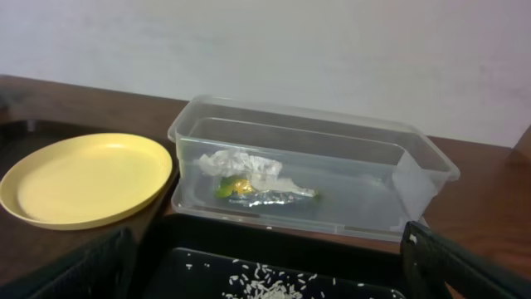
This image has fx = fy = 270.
The approach depth from the fingertips to the plate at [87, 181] is about 9 in.
The plate is positioned to the gripper's left.
